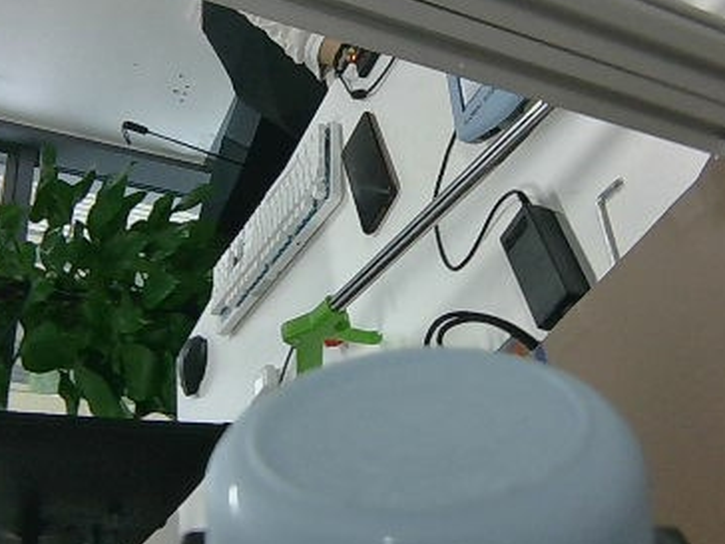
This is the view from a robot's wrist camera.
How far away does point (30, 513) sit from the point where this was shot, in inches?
The depth is 42.4 inches.
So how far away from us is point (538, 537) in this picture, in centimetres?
Around 10.4 centimetres.
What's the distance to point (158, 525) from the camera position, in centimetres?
It's about 115.4 centimetres away.
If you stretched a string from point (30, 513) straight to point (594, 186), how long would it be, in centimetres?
Straight line: 74.3 centimetres.
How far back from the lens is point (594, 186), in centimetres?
The depth is 74.9 centimetres.
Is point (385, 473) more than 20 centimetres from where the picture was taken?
no
